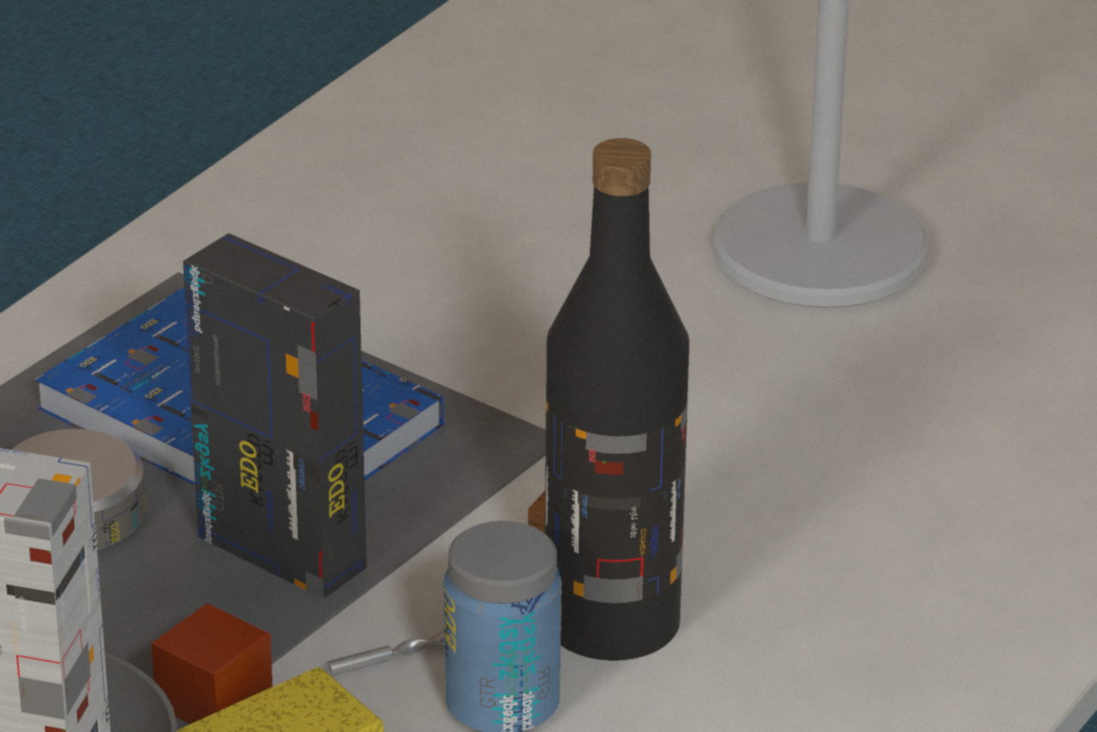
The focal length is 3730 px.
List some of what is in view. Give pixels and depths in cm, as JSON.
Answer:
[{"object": "jar", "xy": [502, 627], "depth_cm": 195.0}]

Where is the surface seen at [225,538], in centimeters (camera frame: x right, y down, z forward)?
(-18.4, 9.8, 212.2)

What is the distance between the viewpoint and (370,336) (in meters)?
2.321

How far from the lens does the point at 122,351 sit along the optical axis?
2260 millimetres

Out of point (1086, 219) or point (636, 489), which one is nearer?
point (636, 489)

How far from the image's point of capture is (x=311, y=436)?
2.032 m

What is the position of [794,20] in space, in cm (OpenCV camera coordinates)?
(17.6, -24.7, 266.9)

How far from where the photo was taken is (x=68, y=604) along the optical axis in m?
1.667

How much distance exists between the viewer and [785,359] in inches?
90.65

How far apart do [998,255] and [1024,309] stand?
64 mm

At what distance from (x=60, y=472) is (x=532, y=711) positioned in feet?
1.349

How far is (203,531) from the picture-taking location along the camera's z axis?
6.994 ft

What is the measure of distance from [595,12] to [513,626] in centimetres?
82.7

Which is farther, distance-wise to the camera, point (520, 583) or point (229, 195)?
point (229, 195)

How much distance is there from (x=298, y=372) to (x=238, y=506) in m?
0.121

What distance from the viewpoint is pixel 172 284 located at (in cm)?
236.4

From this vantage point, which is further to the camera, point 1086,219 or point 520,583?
point 1086,219

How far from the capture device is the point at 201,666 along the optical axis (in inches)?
77.47
